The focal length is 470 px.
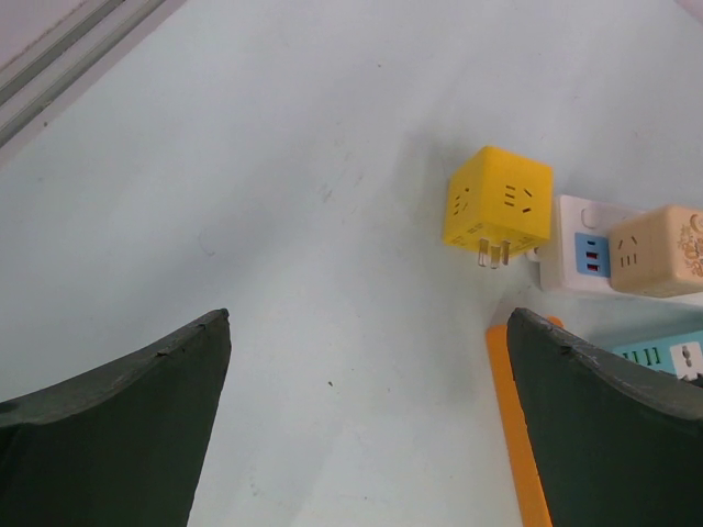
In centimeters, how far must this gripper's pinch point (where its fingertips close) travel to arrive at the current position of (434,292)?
21.4

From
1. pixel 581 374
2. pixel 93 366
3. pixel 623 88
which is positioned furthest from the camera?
pixel 623 88

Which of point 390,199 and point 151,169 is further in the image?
point 390,199

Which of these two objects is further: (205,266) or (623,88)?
(623,88)

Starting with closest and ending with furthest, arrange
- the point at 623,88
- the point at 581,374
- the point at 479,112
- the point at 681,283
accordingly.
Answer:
the point at 581,374
the point at 681,283
the point at 479,112
the point at 623,88

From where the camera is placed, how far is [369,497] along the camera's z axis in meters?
0.308

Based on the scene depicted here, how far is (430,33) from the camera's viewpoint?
0.415 meters

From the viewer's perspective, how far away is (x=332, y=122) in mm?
367

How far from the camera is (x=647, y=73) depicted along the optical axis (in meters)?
0.482

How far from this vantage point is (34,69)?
12.96 inches

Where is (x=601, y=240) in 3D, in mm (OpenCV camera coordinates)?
(202, -18, 371)

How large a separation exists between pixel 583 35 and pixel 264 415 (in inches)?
18.56

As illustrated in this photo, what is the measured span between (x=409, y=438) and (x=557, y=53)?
1.271 ft

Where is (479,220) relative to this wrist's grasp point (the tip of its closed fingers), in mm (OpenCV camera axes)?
(81, -48, 166)

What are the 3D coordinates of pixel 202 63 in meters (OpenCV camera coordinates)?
(-0.109, -0.147, 0.350)

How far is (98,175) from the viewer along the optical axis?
0.313m

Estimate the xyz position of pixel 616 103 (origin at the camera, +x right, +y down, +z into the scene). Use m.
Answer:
(0.265, -0.160, 0.458)

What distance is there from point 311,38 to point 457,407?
12.13 inches

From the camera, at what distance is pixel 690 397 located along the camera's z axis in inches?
2.96

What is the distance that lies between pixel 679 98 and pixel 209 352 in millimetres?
565

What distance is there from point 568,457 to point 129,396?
92 millimetres

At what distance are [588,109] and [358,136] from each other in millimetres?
241

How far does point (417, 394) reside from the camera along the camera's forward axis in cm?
33.2

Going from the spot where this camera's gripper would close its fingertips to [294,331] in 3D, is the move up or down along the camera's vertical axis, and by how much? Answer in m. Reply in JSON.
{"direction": "down", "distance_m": 0.026}

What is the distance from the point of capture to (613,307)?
39.5 centimetres

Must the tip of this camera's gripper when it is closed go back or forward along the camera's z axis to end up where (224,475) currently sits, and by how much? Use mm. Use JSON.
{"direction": "forward", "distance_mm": 140}

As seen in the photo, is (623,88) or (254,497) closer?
(254,497)
